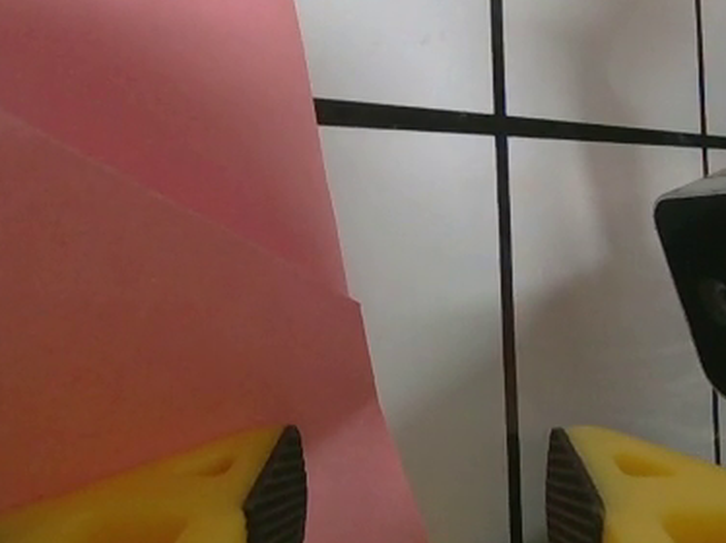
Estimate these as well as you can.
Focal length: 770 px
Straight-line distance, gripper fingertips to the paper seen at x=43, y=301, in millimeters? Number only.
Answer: 48
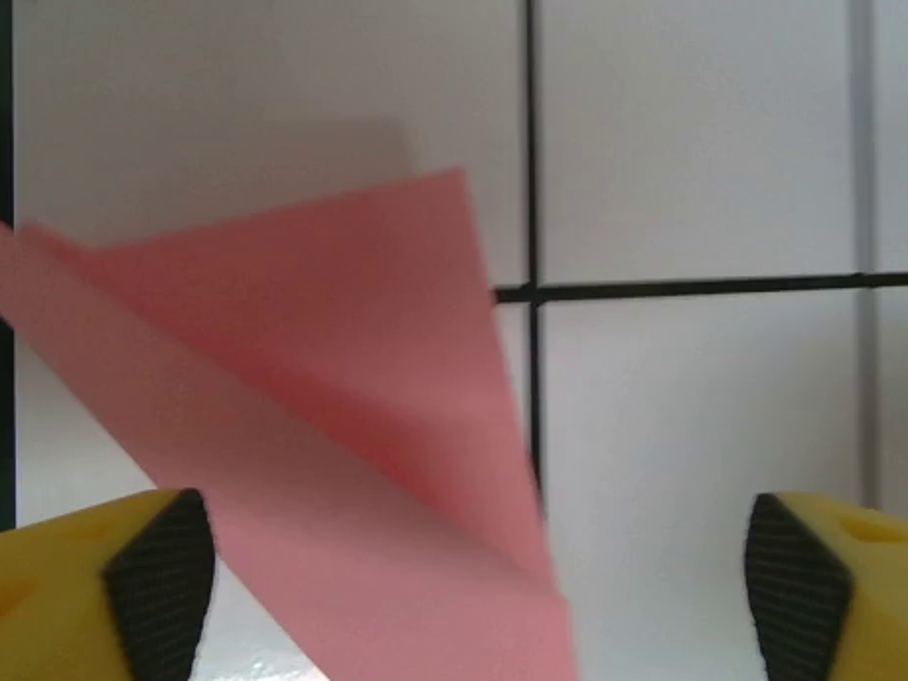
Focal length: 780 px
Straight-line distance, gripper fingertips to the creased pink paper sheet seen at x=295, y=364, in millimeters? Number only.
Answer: 65
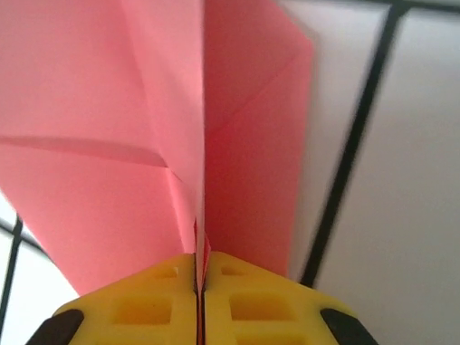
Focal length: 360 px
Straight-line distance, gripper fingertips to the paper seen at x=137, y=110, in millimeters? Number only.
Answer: 51
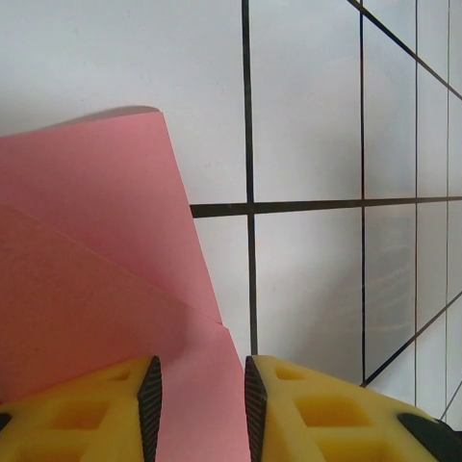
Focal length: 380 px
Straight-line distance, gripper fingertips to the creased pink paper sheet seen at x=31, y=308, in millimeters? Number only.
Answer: 43
